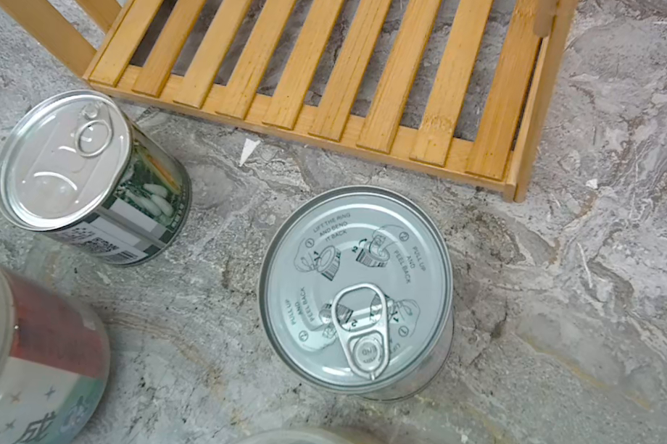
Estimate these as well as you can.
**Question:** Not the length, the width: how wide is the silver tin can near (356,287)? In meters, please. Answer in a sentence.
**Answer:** The width across the silver tin can near (356,287) works out to 0.075 meters.

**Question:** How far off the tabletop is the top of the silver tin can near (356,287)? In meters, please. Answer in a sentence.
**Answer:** The top of the silver tin can near (356,287) is 0.081 meters above the tabletop.

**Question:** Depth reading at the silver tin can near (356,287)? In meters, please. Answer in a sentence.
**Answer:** Looking through the camera, the silver tin can near (356,287) is about 0.185 meters away.

